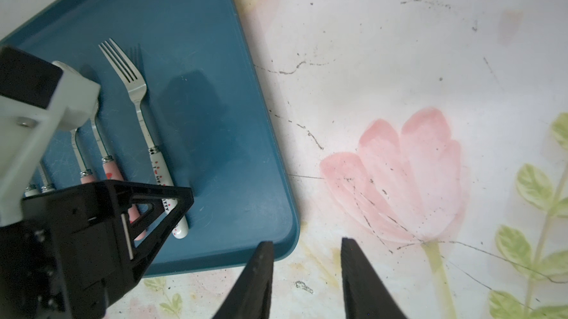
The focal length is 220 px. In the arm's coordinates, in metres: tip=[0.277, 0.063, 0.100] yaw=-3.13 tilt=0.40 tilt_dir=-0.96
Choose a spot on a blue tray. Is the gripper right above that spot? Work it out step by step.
Blue tray: pixel (156, 1)
Going straight down, the gripper lands at: (330, 181)
Error right in the image: about -0.155 m
Error up in the image: about 0.140 m
Image right, in the arm's axes = (cos(yaw), sin(yaw)) = (cos(-3.13), sin(-3.13)) = (-1.000, -0.012)
Image up, in the arm's axes = (-sin(yaw), cos(yaw)) = (0.012, -1.000)
Move = error right * image right + error up * image up = -0.155 * (-1.000, -0.012) + 0.140 * (0.012, -1.000) = (0.157, -0.138) m
New position = tip + move = (0.277, 0.063) + (0.157, -0.138) = (0.434, -0.075) m
Distance to move = sqrt(0.157^2 + (-0.138)^2) = 0.209 m
Lined up (within 0.02 m)? 0.209 >= 0.02, so no
